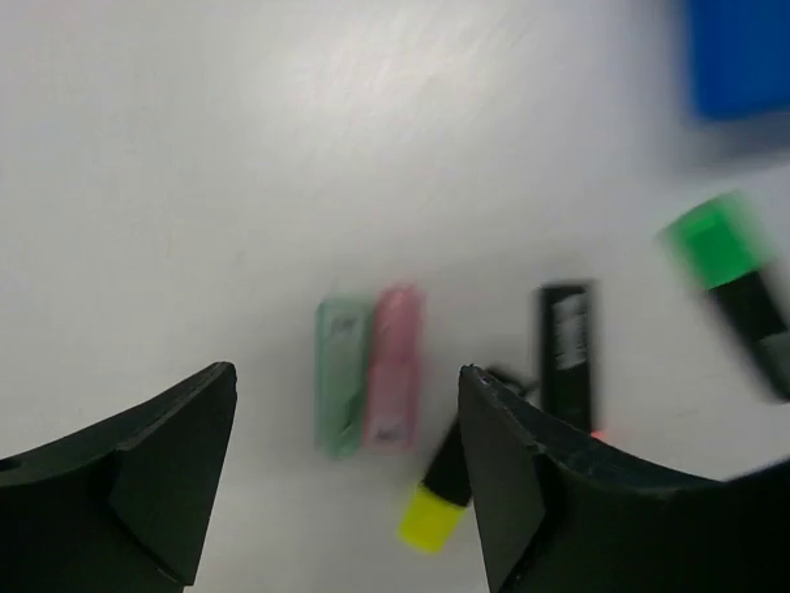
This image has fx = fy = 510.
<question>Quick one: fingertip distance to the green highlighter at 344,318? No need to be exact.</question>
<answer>Approx. 9 centimetres</answer>
